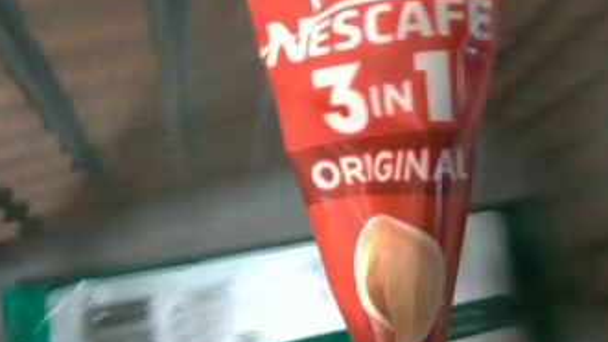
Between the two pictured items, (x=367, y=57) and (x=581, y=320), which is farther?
(x=581, y=320)

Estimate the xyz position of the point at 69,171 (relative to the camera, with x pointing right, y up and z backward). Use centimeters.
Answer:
(-8.9, -0.1, -24.7)

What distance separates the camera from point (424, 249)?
7.8 centimetres

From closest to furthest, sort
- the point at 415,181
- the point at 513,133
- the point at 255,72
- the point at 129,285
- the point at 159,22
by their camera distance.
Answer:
1. the point at 415,181
2. the point at 159,22
3. the point at 255,72
4. the point at 129,285
5. the point at 513,133

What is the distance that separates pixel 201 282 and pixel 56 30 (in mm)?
187

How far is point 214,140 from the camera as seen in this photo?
0.863 feet

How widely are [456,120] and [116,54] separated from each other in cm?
12.1

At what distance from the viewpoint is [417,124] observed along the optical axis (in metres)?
0.08

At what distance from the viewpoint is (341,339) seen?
1.055 feet

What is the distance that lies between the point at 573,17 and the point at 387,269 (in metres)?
0.23

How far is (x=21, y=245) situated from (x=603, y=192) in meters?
0.31

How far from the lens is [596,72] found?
0.30m

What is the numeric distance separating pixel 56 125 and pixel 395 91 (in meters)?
0.15

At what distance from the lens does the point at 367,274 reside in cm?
8.0

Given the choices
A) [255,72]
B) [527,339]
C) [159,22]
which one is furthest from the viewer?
[527,339]

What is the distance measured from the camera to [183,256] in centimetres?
32.3

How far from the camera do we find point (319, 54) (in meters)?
0.08

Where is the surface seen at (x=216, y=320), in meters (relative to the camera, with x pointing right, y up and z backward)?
(-0.044, -0.077, -0.316)

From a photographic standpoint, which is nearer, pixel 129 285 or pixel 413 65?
pixel 413 65

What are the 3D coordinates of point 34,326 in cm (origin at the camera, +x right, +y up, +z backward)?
(-12.7, -7.5, -30.6)

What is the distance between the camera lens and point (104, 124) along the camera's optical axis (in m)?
0.22

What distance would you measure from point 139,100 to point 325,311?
0.17 meters

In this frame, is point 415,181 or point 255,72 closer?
point 415,181
